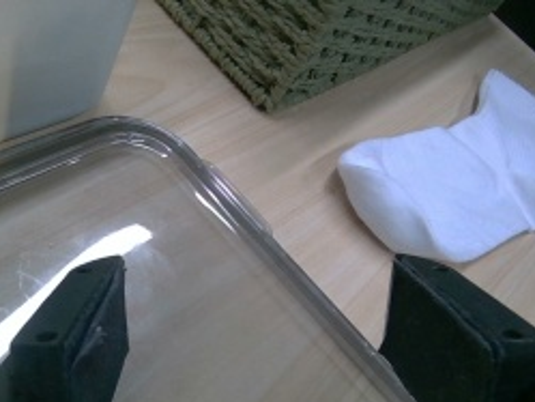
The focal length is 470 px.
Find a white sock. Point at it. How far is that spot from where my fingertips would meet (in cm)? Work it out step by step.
Where the fingertips would meet: pixel (253, 289), depth ~ 11.4 cm
White sock: pixel (454, 183), depth ~ 27.2 cm
Forward = object depth - fingertip depth = 27.2 - 11.4 = 15.8 cm
Right of the fingertips ~ 13.1 cm
Down from the fingertips ~ -5.1 cm
Straight-line distance = sqrt(forward**2 + right**2 + down**2) = sqrt(15.8**2 + 13.1**2 + (-5.1)**2) = 21.1 cm
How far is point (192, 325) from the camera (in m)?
0.159
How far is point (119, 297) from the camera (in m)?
0.097
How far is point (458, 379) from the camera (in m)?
0.076
